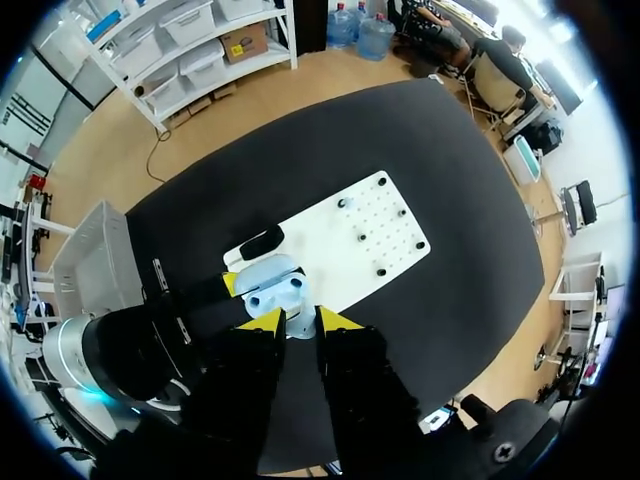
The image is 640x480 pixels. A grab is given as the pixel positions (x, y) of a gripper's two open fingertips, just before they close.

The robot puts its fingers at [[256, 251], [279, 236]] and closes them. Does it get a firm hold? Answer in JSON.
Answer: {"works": false, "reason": "too_narrow"}

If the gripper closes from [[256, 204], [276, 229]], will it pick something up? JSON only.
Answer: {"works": false, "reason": "finger_hits_object"}

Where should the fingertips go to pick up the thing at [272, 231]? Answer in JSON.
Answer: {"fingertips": [[257, 230], [271, 260]]}

